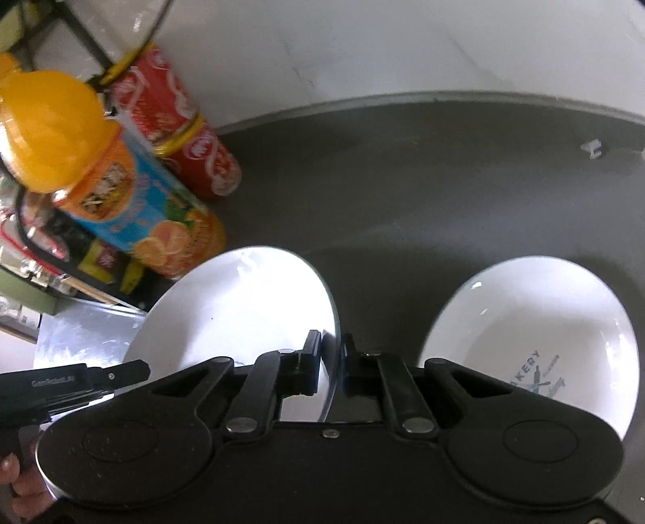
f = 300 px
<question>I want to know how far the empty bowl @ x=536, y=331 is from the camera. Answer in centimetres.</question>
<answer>18.8</answer>
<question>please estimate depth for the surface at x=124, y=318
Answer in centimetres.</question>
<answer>31.0</answer>
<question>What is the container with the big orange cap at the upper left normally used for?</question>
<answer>Holding a drink</answer>
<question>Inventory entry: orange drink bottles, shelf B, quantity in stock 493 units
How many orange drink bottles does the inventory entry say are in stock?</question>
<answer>493 units</answer>
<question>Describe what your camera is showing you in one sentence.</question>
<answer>A black gripper is over a dark grey surface with two white dishes, next to a black wire rack holding an orange-capped bottle, red cans and other packages.</answer>
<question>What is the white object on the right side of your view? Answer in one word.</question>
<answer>Bowl</answer>
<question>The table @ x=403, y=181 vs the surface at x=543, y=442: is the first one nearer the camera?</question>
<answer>no</answer>
